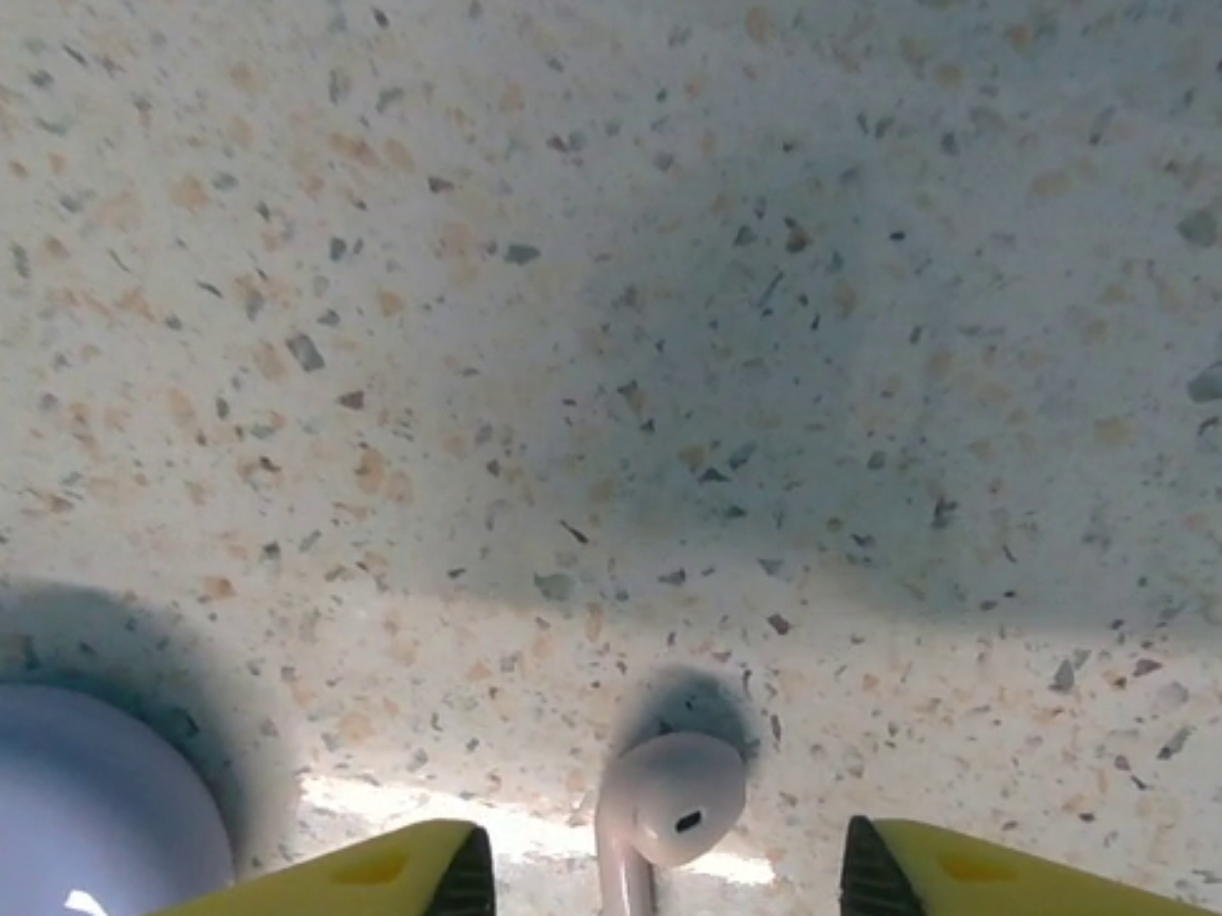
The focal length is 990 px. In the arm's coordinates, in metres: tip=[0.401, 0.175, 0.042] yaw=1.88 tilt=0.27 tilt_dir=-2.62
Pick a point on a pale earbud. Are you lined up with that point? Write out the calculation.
Pale earbud: at (668, 794)
Spot straight below the gripper: (679, 744)
Offset right in the image ≈ -0.001 m
Offset up in the image ≈ -0.006 m
Image right, in the arm's axes = (cos(yaw), sin(yaw)) = (cos(1.88), sin(1.88)) = (-0.304, 0.953)
Image up, in the arm's axes = (-sin(yaw), cos(yaw)) = (-0.953, -0.304)
Move = offset right × image right + offset up × image up = -0.001 × (-0.304, 0.953) + (-0.006) × (-0.953, -0.304) = (0.006, 0.001) m
New position = tip + move = (0.401, 0.175) + (0.006, 0.001) = (0.407, 0.176) m
Distance to move = √(0.006² + 0.001²) = 0.006 m
Lined up (within 0.02 m)? 0.006 < 0.02, so yes
